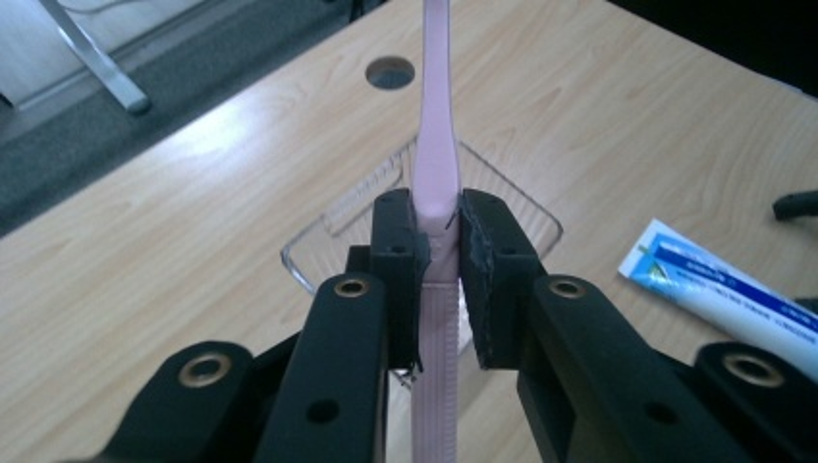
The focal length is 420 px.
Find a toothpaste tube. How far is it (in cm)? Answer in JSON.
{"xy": [666, 265], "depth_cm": 29.8}
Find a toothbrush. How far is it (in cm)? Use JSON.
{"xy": [435, 176], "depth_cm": 9.9}
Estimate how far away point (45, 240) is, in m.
0.325
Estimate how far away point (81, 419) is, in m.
0.264
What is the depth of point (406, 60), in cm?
42.4
